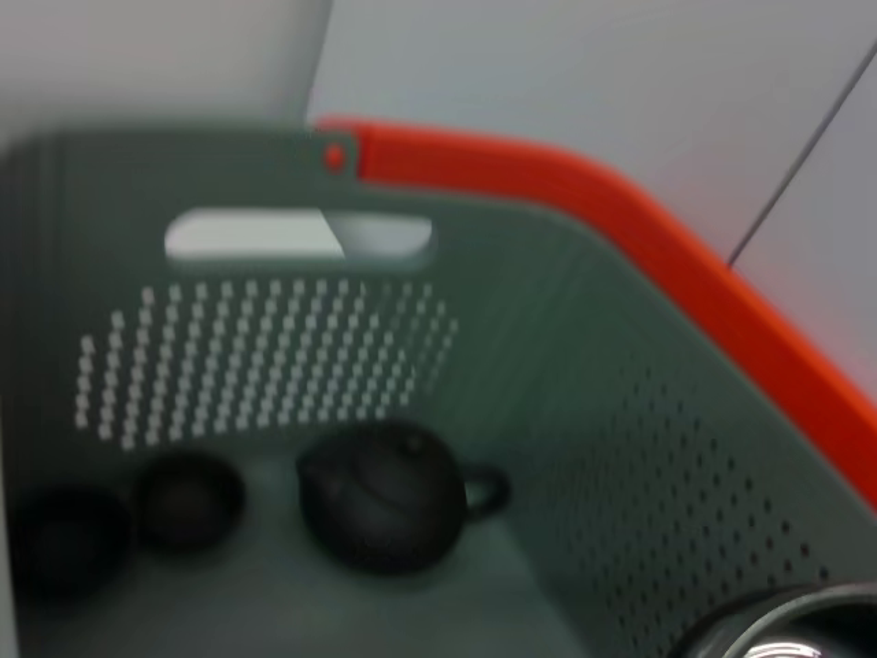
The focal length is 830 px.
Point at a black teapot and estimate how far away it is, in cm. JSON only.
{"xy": [391, 495], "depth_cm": 36.4}
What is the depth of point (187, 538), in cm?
35.0
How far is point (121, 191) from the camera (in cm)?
27.7
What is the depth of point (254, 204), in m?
0.308
